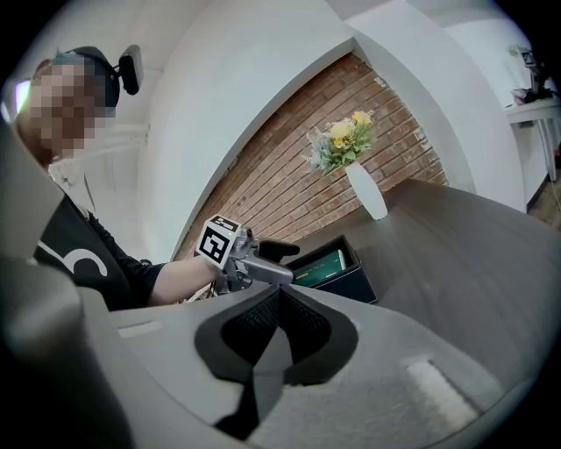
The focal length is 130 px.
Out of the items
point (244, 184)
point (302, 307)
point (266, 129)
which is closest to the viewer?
point (302, 307)

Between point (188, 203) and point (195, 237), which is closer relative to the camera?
point (188, 203)

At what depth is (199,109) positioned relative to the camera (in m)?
0.60

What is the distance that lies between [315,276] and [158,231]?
2.31 m

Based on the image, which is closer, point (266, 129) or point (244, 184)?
point (266, 129)

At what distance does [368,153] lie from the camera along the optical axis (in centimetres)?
48.7

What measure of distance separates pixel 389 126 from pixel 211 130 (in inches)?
35.73

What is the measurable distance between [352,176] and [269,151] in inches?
18.65

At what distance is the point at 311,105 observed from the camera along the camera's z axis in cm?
50.0

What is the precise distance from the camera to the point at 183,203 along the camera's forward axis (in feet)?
3.19

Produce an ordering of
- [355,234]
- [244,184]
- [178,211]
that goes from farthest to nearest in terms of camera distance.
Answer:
[178,211], [244,184], [355,234]

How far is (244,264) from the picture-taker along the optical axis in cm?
21.2

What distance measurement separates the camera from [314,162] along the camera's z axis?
44.6cm

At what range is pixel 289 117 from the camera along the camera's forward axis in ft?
1.84

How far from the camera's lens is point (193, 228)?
4.085 ft

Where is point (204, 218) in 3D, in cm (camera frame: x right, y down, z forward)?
(-69.9, -3.4, 110.0)

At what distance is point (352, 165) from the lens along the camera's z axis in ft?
1.20

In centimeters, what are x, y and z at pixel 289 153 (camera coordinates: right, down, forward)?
(3.9, -35.6, 63.2)

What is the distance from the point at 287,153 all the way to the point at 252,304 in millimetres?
698

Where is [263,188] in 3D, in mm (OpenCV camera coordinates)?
(-110, -203, 762)

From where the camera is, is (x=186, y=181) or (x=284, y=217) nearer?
(x=284, y=217)

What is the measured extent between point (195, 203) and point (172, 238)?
2.955 ft

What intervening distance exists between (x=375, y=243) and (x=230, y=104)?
2.833ft
